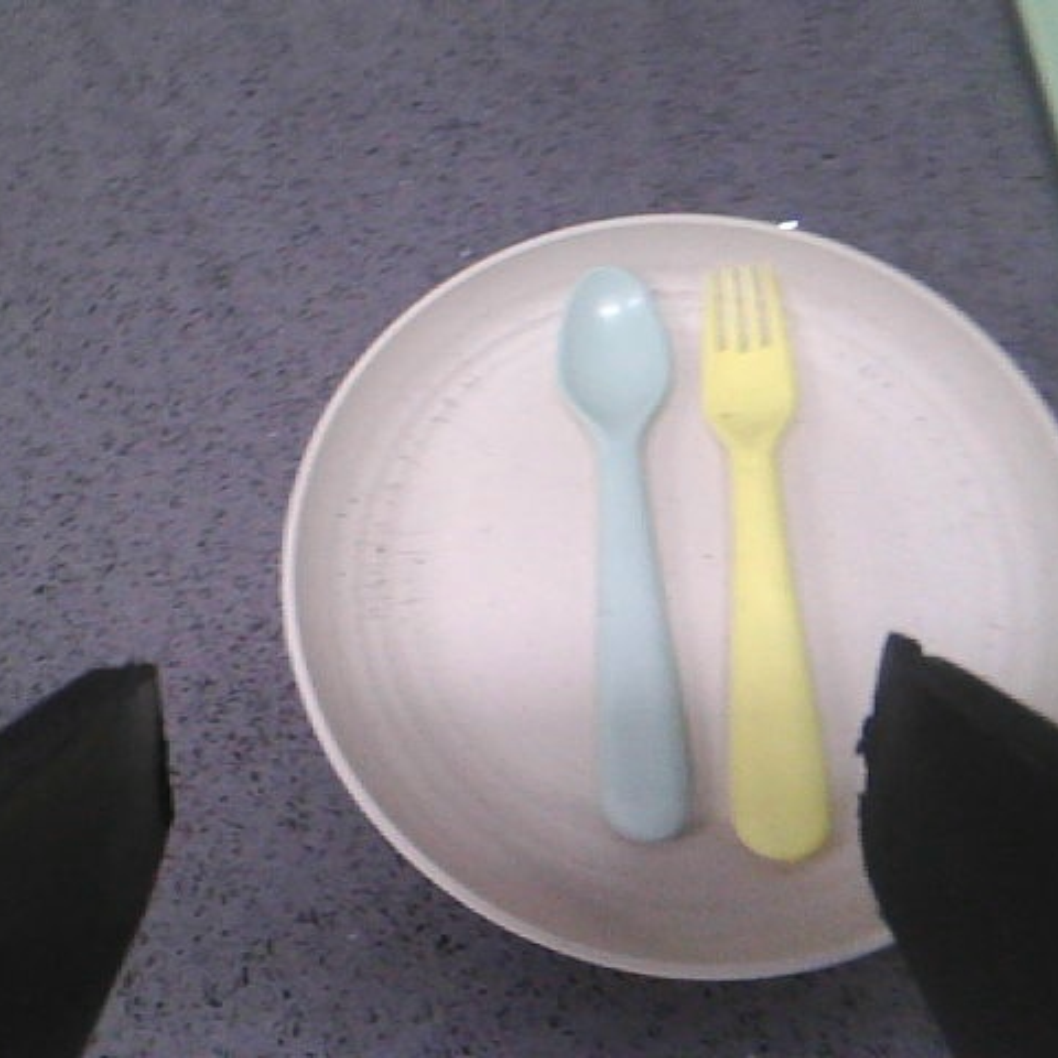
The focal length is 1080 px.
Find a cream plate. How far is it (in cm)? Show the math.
Position in the image: (942, 523)
Edges: (420, 867), (947, 305)
Size in pixels = sqrt((947 - 420)^2 + (867 - 305)^2) = 770 px
Physical size: about 19.6 cm
Depth = focal length * physical size / size in pixels = 1080 * 19.6 / 770 = 27.5 cm
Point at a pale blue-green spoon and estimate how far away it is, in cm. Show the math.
Position in the image: (616, 353)
Edges: (609, 267), (636, 837)
Size in pixels = sqrt((636 - 609)^2 + (837 - 267)^2) = 571 px
Physical size: about 16.0 cm
Depth = focal length * physical size / size in pixels = 1080 * 16.0 / 571 = 30.3 cm
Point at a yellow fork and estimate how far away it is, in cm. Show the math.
Position in the image: (748, 369)
Edges: (743, 266), (784, 860)
Size in pixels = sqrt((784 - 743)^2 + (860 - 266)^2) = 595 px
Physical size: about 16.2 cm
Depth = focal length * physical size / size in pixels = 1080 * 16.2 / 595 = 29.4 cm
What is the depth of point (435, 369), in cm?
31.7
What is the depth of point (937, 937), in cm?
9.8
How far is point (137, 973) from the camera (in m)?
0.27
